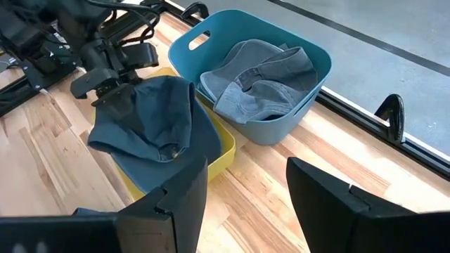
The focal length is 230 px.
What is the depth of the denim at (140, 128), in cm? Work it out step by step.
True size ~ 12.6 cm
Endpoints: (136, 157), (149, 79)
Size in pixels = sqrt((149 - 136)**2 + (157 - 79)**2) = 79 px
Depth = focal length * true size / size in pixels = 230 * 12.6 / 79 = 36.7 cm
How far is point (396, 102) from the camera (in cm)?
39.7
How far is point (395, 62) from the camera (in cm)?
157.8
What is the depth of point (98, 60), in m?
0.328
